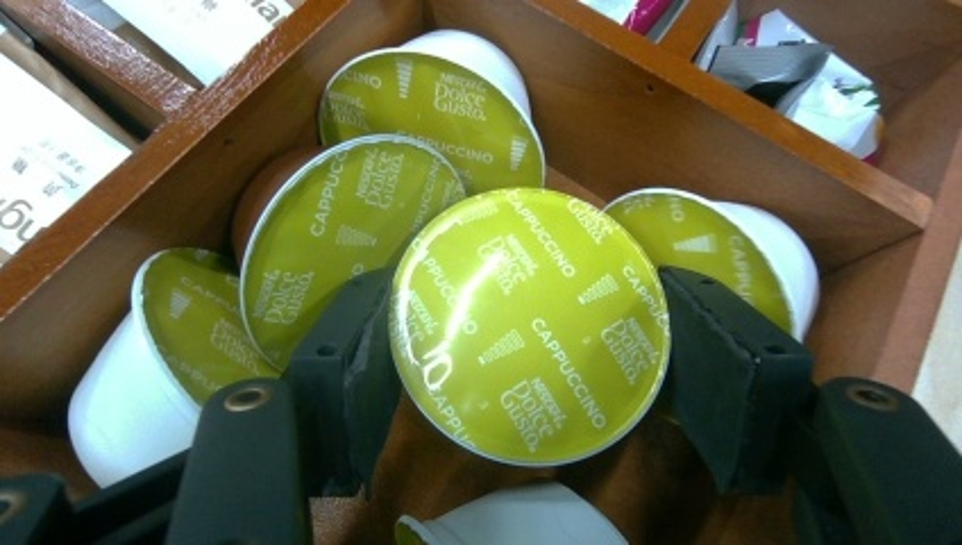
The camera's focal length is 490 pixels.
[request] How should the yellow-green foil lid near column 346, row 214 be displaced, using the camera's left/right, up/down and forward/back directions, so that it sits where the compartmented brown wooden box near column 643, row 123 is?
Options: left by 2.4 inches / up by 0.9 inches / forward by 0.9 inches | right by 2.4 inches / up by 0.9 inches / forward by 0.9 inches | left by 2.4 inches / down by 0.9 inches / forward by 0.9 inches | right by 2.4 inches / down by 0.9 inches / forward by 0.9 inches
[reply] right by 2.4 inches / up by 0.9 inches / forward by 0.9 inches
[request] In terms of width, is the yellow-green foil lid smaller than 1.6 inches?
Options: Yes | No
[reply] Yes
